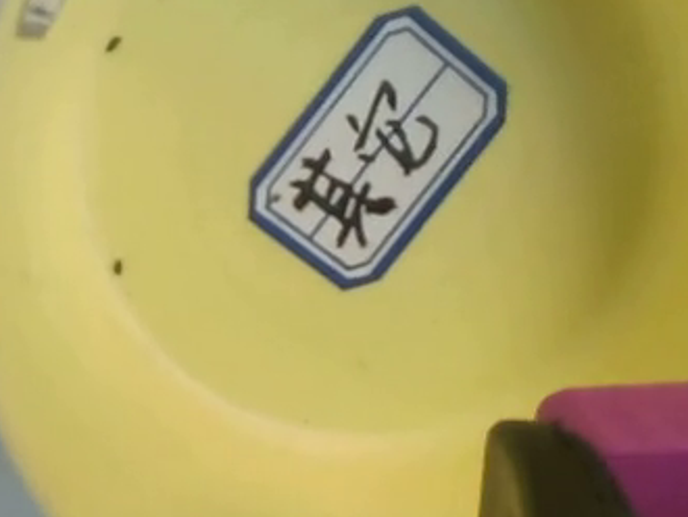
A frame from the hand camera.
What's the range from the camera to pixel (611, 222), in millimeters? 193mm.
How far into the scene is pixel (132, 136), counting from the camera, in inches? 6.9in.
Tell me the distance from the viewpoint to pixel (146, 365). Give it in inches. 7.1in.
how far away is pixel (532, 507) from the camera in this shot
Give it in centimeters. 9.7cm.
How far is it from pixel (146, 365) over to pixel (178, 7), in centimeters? 5.1cm.
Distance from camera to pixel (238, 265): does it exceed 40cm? No.
